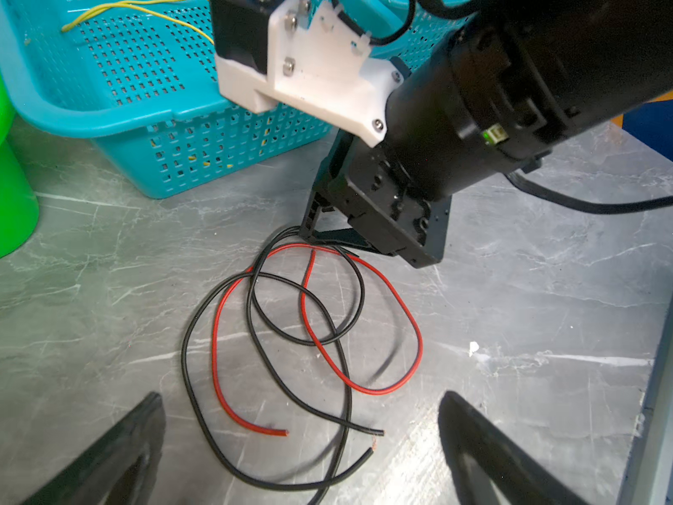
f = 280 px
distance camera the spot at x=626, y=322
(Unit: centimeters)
Roughly 29.2 centimeters

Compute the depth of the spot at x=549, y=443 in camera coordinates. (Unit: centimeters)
Roughly 22.1 centimeters

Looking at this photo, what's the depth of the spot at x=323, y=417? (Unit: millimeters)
Roughly 186 millimeters

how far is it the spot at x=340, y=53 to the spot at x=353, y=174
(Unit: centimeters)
Roughly 4.9 centimeters

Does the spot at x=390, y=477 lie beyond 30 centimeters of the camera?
No

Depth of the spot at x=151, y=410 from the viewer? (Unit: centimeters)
Roughly 7.7 centimeters

